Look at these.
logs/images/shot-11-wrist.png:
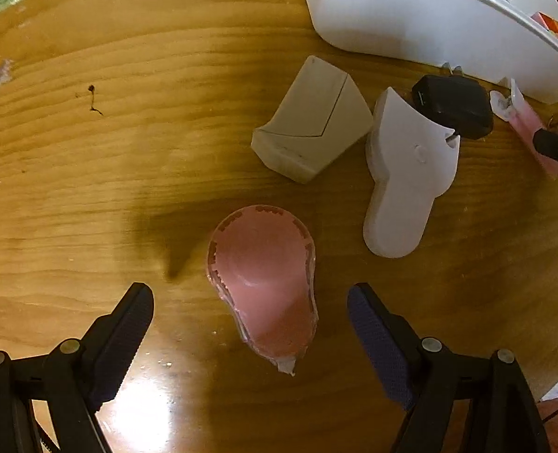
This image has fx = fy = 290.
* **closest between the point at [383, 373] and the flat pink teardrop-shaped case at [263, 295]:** the point at [383, 373]
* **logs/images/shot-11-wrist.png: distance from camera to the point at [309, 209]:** 14.2 centimeters
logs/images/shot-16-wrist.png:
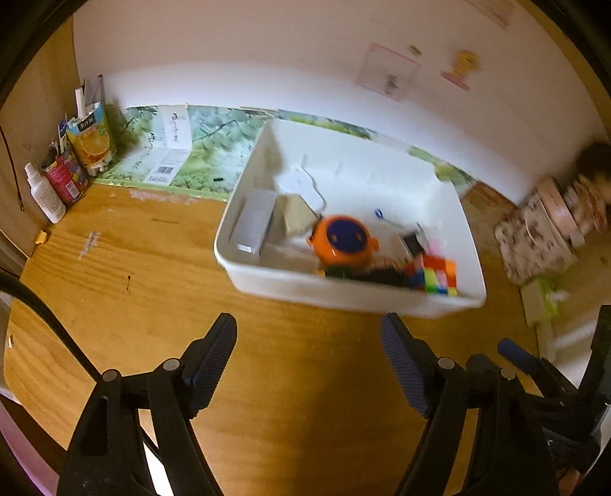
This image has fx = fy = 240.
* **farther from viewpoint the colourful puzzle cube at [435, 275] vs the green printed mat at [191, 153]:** the green printed mat
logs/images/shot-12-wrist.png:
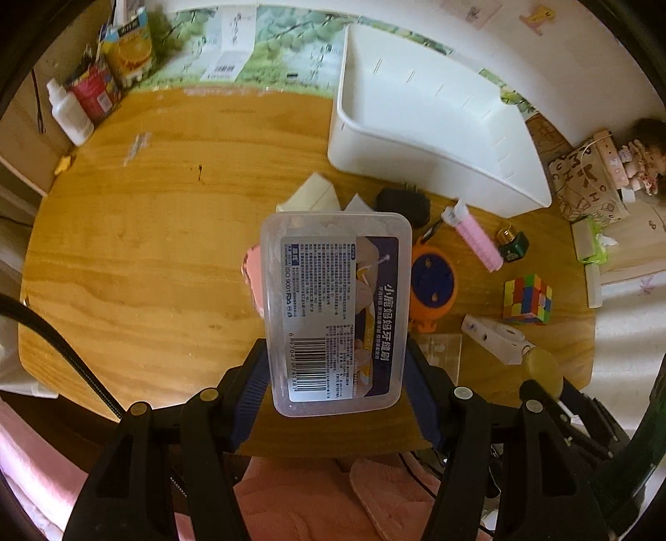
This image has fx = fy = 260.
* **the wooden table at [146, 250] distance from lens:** 20.8 centimeters
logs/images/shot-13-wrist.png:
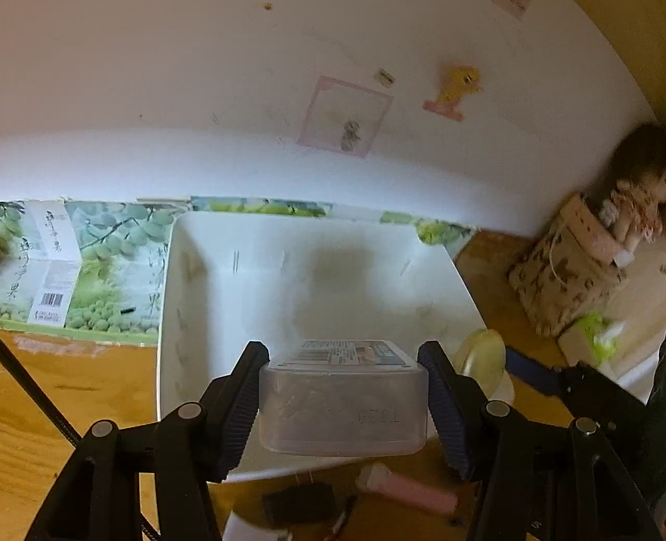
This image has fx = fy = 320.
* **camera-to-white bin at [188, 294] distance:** 31.9 centimeters
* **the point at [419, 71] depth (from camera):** 23.3 centimeters
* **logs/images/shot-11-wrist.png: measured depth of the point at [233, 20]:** 14.7 centimeters
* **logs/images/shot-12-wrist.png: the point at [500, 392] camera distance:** 27.8 centimeters
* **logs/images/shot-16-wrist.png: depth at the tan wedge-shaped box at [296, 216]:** 30.2 centimeters
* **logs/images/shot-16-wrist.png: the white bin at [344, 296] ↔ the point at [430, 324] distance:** 16.9 centimeters
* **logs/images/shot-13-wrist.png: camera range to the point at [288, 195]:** 31.5 centimeters
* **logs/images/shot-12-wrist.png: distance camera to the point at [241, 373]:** 8.6 centimeters
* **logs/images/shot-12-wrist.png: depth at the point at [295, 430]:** 21.5 centimeters
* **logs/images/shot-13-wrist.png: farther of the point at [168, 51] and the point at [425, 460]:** the point at [425, 460]
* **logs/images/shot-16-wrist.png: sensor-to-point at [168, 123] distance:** 31.0 centimeters
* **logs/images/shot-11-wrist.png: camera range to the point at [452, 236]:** 15.4 centimeters
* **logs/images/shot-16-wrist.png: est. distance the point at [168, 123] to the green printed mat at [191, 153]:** 7.5 centimeters
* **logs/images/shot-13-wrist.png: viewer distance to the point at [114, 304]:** 28.7 centimeters
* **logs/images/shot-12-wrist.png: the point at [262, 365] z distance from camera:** 9.6 centimeters
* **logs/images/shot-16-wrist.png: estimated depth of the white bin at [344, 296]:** 22.5 centimeters
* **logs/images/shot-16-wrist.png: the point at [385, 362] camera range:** 25.9 centimeters
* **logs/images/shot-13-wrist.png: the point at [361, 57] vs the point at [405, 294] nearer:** the point at [361, 57]
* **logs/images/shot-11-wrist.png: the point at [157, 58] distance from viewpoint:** 13.9 centimeters
